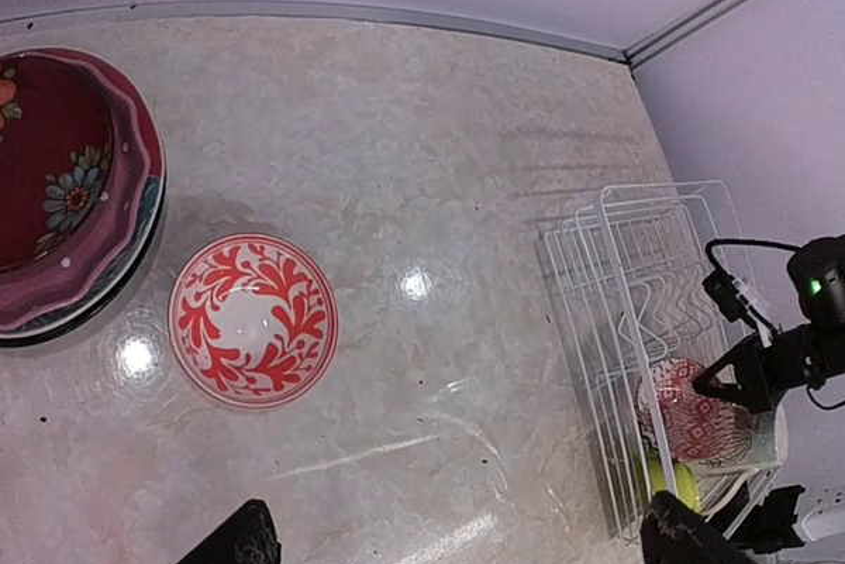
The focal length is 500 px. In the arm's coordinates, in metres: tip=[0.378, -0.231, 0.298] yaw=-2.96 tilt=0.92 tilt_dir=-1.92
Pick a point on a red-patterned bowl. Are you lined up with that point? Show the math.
Red-patterned bowl: pixel (54, 112)
Where the gripper would land if lowered straight down: (241, 452)
Offset right in the picture ~ -0.171 m
Offset up in the picture ~ 0.208 m
Picture right, in the arm's axes = (cos(yaw), sin(yaw)) = (cos(-2.96), sin(-2.96)) = (-0.984, -0.181)
Picture up, in the arm's axes = (-sin(yaw), cos(yaw)) = (0.181, -0.984)
Move = offset right * picture right + offset up * picture up = -0.171 * (-0.984, -0.181) + 0.208 * (0.181, -0.984) = (0.206, -0.174) m
New position = tip + move = (0.378, -0.231) + (0.206, -0.174) = (0.584, -0.405) m
Distance to move = sqrt(0.206**2 + (-0.174)**2) = 0.270 m
Lined up (within 0.02 m)? 0.270 >= 0.02, so no
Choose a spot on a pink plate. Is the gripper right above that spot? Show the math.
Pink plate: pixel (251, 302)
Where the gripper would land if lowered straight down: (241, 452)
Offset right in the picture ~ 0.000 m
Offset up in the picture ~ 0.109 m
Picture right, in the arm's axes = (cos(yaw), sin(yaw)) = (cos(-2.96), sin(-2.96)) = (-0.984, -0.181)
Picture up, in the arm's axes = (-sin(yaw), cos(yaw)) = (0.181, -0.984)
Move = offset right * picture right + offset up * picture up = 0.000 * (-0.984, -0.181) + 0.109 * (0.181, -0.984) = (0.020, -0.107) m
New position = tip + move = (0.378, -0.231) + (0.020, -0.107) = (0.398, -0.338) m
Distance to move = sqrt(0.020**2 + (-0.107)**2) = 0.109 m
Lined up (within 0.02 m)? 0.109 >= 0.02, so no
